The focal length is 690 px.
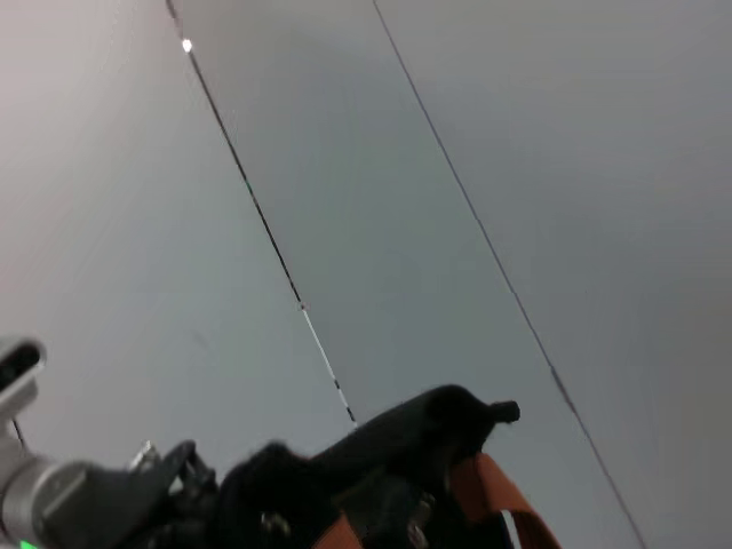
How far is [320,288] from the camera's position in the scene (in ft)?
3.06

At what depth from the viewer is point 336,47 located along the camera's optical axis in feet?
2.62

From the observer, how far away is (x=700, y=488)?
1.953ft

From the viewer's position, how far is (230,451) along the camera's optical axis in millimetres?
889

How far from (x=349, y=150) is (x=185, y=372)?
1.163 ft

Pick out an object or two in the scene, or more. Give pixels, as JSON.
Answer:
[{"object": "bag", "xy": [388, 451]}]

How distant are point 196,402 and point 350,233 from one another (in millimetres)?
293

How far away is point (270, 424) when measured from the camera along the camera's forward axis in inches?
36.26

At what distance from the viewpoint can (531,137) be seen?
634 mm

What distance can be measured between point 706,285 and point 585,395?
16.4 cm

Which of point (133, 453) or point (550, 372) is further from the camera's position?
point (133, 453)

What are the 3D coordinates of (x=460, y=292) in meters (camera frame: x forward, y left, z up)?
(0.742, -0.093, -0.017)

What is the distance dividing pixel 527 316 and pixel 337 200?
29.5 cm

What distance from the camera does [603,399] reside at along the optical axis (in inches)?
25.39

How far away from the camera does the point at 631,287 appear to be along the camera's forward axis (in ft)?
1.95

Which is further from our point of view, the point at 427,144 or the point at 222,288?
the point at 222,288

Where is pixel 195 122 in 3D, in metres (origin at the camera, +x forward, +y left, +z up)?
(1.013, 0.260, 0.223)

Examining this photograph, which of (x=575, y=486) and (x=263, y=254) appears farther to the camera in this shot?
(x=263, y=254)
